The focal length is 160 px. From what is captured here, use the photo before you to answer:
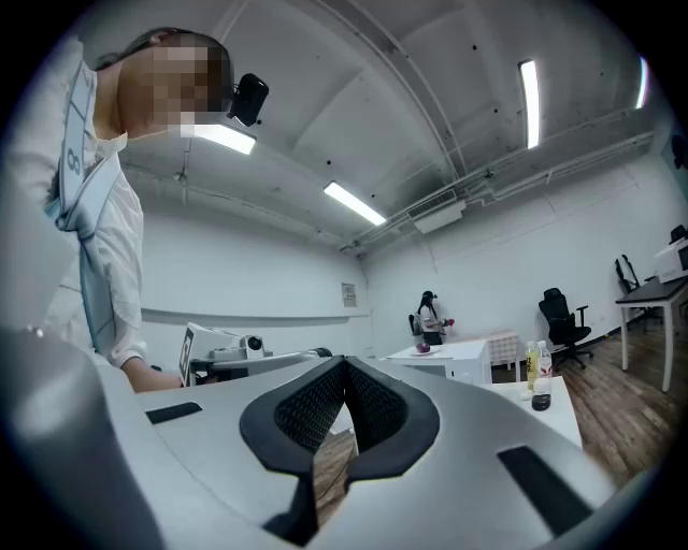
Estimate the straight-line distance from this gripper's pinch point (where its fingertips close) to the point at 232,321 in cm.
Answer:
252.2

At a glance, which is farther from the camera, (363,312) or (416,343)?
(363,312)

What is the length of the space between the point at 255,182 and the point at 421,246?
10.930 feet

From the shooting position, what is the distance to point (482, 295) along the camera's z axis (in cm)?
238.3

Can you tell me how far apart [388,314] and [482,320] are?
6.333 feet

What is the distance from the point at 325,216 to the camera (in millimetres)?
3027

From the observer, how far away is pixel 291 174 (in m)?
2.070

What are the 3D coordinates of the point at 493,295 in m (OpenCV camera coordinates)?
(2.588, 0.354, 2.237)

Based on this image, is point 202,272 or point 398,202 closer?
point 202,272

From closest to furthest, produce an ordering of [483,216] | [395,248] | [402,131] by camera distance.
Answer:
[402,131] < [483,216] < [395,248]

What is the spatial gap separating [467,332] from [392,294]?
1721 millimetres

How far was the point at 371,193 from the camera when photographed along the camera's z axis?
2.735 meters

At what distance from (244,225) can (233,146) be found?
4.727 feet

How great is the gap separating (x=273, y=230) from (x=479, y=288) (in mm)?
3871

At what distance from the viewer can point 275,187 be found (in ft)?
7.282

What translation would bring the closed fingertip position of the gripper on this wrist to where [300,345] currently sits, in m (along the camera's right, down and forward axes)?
(-0.748, 1.135, 2.490)

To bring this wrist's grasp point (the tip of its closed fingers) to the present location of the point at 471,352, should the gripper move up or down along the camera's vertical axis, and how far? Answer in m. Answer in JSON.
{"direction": "down", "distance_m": 0.257}

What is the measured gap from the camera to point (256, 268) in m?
2.374

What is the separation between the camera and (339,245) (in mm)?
3686

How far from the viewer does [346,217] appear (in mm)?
3137

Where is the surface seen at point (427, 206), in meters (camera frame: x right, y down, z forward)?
(1.400, -1.172, 2.479)

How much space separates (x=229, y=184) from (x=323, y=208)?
5.231ft

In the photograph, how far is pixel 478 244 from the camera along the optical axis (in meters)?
2.511

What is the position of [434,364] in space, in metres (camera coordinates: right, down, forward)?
(0.370, 0.368, 0.573)

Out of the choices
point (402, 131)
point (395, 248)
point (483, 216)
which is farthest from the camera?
point (395, 248)

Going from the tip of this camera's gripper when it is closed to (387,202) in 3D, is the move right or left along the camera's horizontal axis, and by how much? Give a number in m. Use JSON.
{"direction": "right", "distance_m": 0.839}
